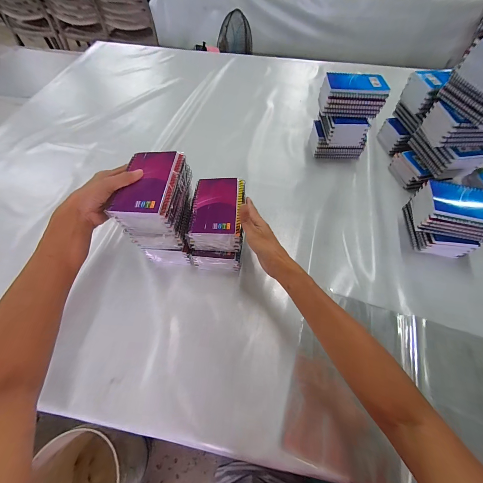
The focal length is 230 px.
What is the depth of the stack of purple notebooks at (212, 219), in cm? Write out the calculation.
Endpoints: (218, 178), (213, 268)
Real span ≈ 18.2 cm
Apparent span = √((218 − 213)² + (268 − 178)²) = 90 px
Distance = focal length × real span ÷ apparent span = 230 × 18.2 ÷ 90 = 46.5 cm
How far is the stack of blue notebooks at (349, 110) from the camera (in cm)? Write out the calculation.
Endpoints: (349, 73), (349, 159)
Real span ≈ 22.1 cm
Apparent span = 159 − 73 = 86 px
Distance = focal length × real span ÷ apparent span = 230 × 22.1 ÷ 86 = 59.1 cm
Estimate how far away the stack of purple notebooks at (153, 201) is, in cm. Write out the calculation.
Endpoints: (155, 151), (156, 261)
Real span ≈ 21.0 cm
Apparent span = √((156 − 155)² + (261 − 151)²) = 110 px
Distance = focal length × real span ÷ apparent span = 230 × 21.0 ÷ 110 = 43.9 cm
